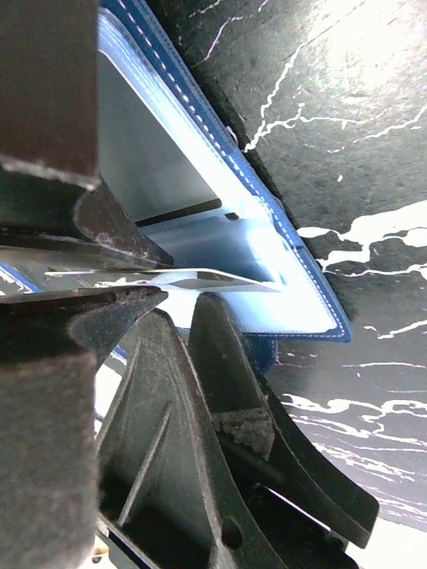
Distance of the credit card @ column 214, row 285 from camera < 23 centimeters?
yes
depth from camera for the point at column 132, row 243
around 10.1 centimeters
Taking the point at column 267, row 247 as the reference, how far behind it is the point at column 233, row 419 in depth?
around 3.8 centimeters
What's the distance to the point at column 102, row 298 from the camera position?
around 8.6 centimeters
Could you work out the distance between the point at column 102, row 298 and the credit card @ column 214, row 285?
around 8.2 centimeters
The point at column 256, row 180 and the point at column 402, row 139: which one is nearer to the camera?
the point at column 402, row 139
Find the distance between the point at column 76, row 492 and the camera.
around 3.3 centimeters
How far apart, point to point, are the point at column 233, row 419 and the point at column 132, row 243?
around 10.9 centimeters
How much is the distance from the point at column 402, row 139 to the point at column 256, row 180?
around 4.0 centimeters
